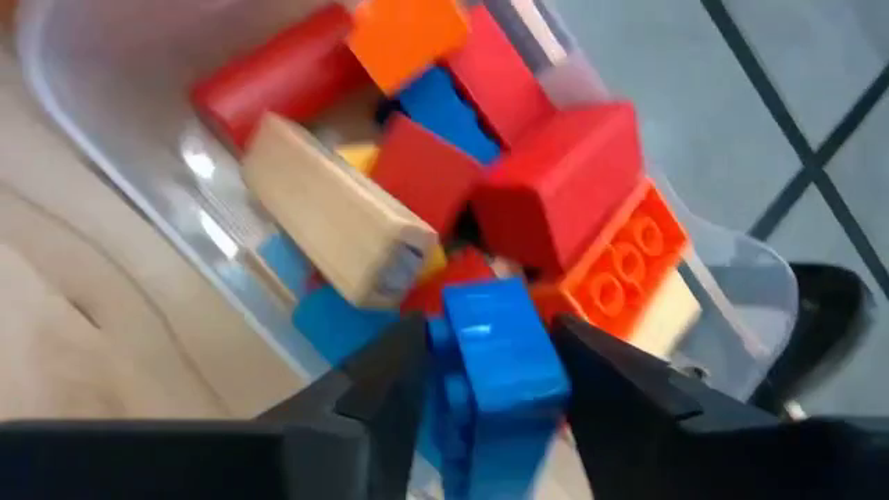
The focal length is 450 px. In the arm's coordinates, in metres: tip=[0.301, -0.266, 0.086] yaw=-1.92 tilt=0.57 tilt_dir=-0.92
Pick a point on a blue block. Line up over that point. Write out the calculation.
Blue block: at (503, 357)
Going straight down, the gripper lands at: (491, 329)
Error right in the image ≈ -0.005 m (as if seen from straight overhead; perspective puts the point's pixel right of the landing spot)
Error up in the image ≈ -0.004 m
Image right, in the arm's axes = (cos(yaw), sin(yaw)) = (cos(-1.92), sin(-1.92)) = (-0.342, -0.940)
Image up, in the arm's axes = (-sin(yaw), cos(yaw)) = (0.940, -0.342)
Move = error right × image right + error up × image up = -0.005 × (-0.342, -0.940) + (-0.004) × (0.940, -0.342) = (-0.002, 0.006) m
New position = tip + move = (0.301, -0.266) + (-0.002, 0.006) = (0.299, -0.260) m
Length of the move = √((-0.002)² + 0.006²) = 0.006 m
Lined up before the move (within 0.02 m)? 0.006 < 0.02, so yes
